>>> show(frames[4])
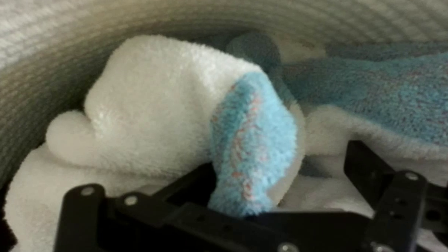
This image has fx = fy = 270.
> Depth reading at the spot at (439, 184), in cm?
Approx. 12.7 cm
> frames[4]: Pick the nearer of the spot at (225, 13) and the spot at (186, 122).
The spot at (186, 122)
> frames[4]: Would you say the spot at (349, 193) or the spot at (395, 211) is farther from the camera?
The spot at (349, 193)
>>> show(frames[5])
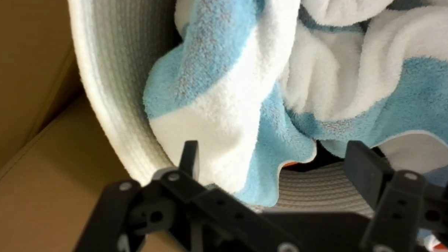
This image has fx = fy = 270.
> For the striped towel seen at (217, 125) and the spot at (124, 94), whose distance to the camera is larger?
The spot at (124, 94)
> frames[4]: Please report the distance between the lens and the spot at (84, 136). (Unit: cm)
Approx. 12.9 cm
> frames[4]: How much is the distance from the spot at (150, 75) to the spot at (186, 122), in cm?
Approx. 2.8 cm
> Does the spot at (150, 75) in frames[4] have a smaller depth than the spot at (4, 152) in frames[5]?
Yes
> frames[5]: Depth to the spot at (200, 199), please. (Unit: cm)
Approx. 9.4 cm
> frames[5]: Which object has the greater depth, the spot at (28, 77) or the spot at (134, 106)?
The spot at (28, 77)
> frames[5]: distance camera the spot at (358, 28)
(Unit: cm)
Approx. 25.8 cm
